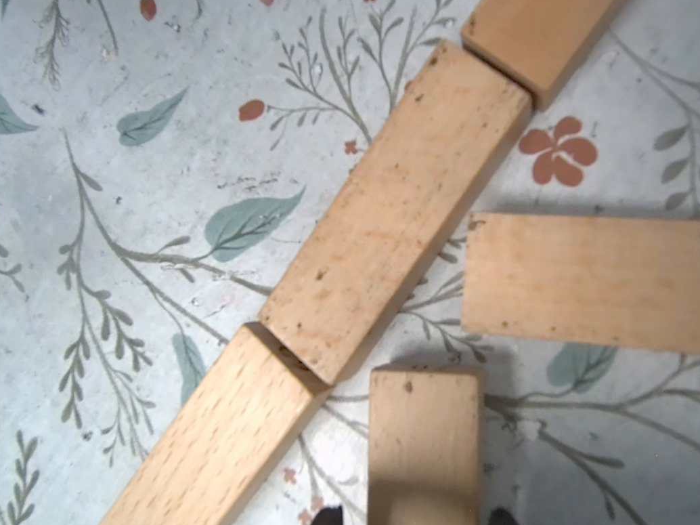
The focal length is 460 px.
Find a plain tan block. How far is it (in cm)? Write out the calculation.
Position in the image: (457, 121)
Edge pixels: (296, 355), (492, 69)
Apparent size = √((492 - 296)² + (355 - 69)²) = 347 px
True size ≈ 7.4 cm
Distance from the camera = focal length · true size / apparent size = 460 · 7.4 / 347 = 9.8 cm
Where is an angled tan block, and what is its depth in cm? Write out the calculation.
Position in the image: (254, 400)
Edge pixels: (152, 450), (238, 514)
Apparent size = √((238 - 152)² + (514 - 450)²) = 107 px
True size ≈ 2.6 cm
Distance from the camera = focal length · true size / apparent size = 460 · 2.6 / 107 = 11.2 cm
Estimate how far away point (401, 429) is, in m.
0.098
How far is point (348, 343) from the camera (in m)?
0.104
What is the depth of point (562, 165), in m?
0.109
